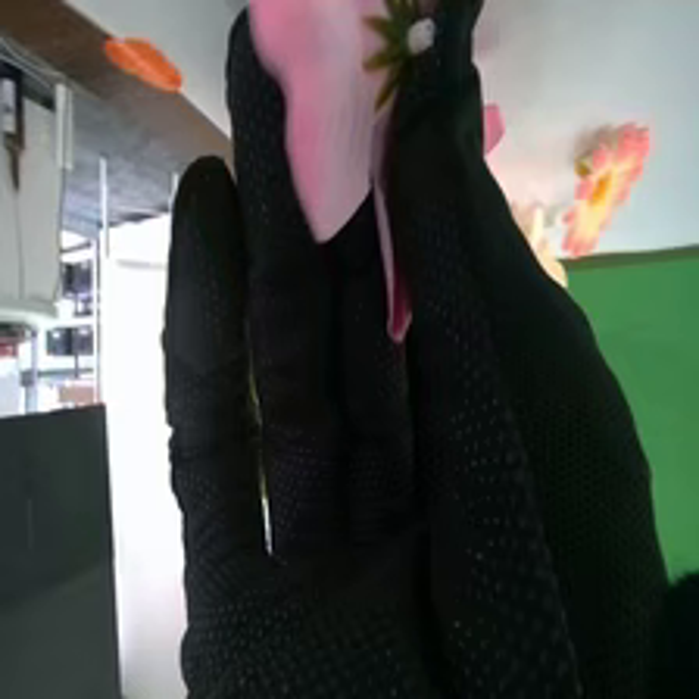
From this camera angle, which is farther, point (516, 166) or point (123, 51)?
point (516, 166)

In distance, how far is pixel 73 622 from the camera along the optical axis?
1.846 ft

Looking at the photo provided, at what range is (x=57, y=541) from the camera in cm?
55.1

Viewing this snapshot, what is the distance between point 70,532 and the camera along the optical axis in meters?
0.568

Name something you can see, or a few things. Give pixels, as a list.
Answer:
- pink flower (310,110)

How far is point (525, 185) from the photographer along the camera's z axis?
17.6 cm

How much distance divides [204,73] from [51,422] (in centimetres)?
64.1

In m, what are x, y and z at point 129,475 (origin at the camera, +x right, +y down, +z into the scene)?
(-1.797, 0.583, 2.815)

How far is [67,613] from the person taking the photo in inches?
21.88

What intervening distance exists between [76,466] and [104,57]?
0.647 meters

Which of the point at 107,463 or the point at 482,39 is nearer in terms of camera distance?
the point at 482,39

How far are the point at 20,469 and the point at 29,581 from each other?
0.309 ft

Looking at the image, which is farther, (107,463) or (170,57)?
(107,463)

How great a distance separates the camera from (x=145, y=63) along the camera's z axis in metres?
0.095

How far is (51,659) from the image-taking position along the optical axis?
53.3 cm

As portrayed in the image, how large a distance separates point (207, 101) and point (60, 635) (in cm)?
66.8

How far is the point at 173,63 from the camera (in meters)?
0.097

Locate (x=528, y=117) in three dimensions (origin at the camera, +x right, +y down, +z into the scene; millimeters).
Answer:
(63, -46, 126)
